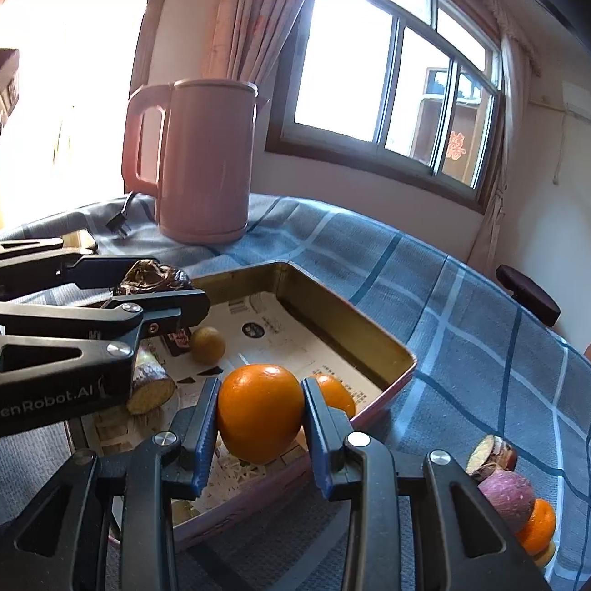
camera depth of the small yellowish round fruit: 19.0 cm
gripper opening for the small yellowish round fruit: 2.7 cm
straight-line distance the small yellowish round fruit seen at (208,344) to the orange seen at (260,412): 10.5 cm
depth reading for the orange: 9.2 cm
